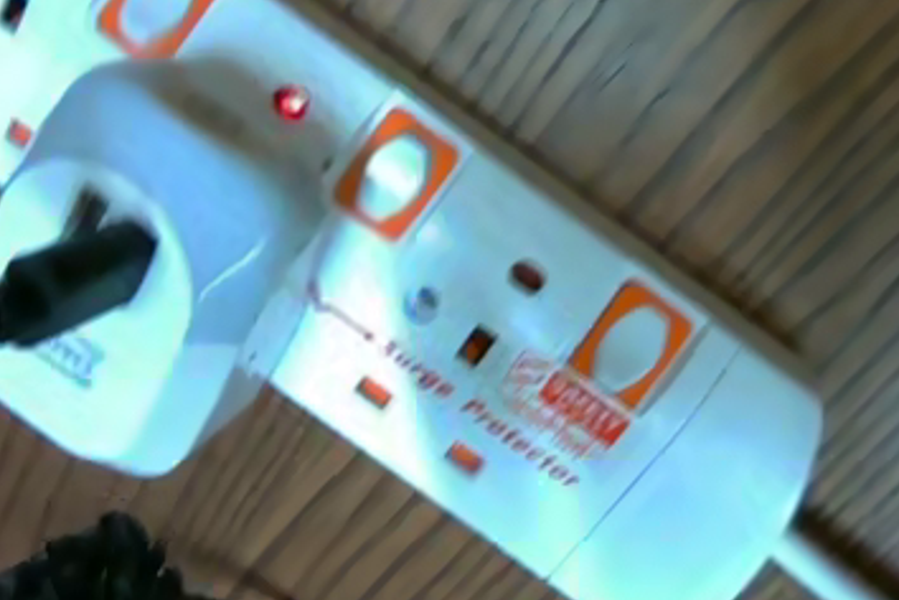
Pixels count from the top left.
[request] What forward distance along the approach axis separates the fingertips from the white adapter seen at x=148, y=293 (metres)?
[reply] 0.044 m
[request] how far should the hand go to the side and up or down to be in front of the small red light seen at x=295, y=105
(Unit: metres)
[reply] left: 0.051 m, up: 0.035 m
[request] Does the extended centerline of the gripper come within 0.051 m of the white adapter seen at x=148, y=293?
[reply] nope
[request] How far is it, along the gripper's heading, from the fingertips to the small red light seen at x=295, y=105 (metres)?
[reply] 0.078 m
